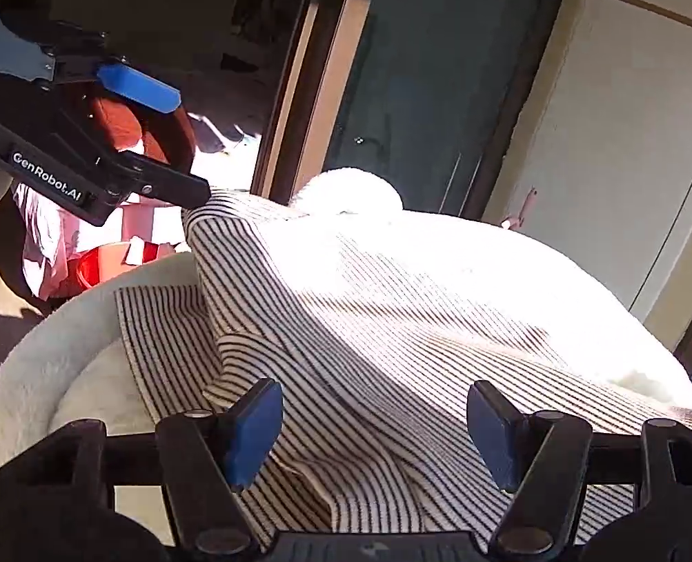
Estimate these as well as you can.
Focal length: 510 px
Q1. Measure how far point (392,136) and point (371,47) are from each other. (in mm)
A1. 303 millimeters.

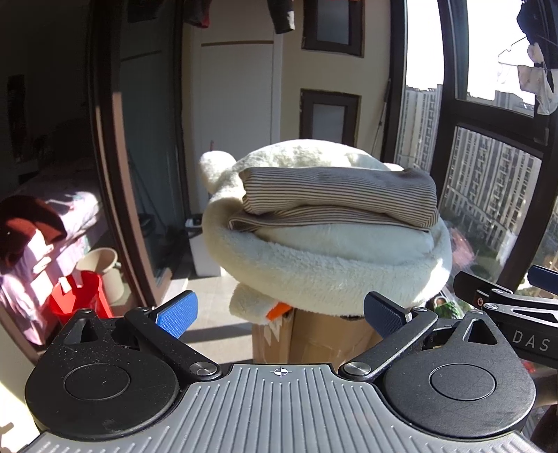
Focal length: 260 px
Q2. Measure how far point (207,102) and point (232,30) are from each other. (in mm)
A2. 567 millimeters.

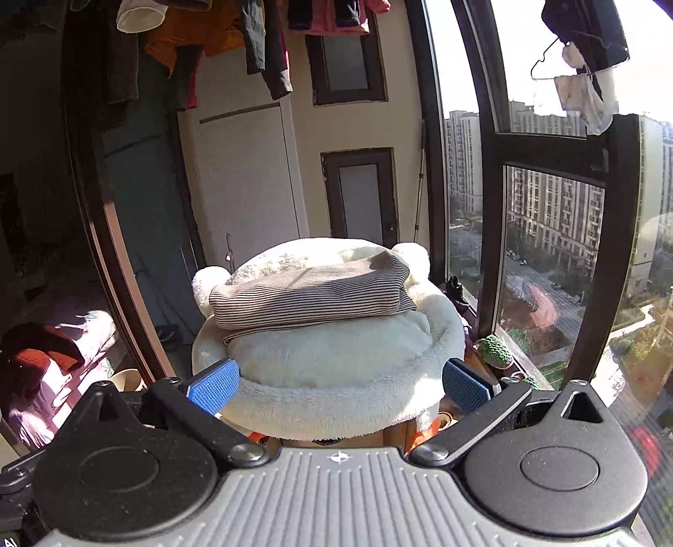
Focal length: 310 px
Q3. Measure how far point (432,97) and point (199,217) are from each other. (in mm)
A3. 1637 millimeters.

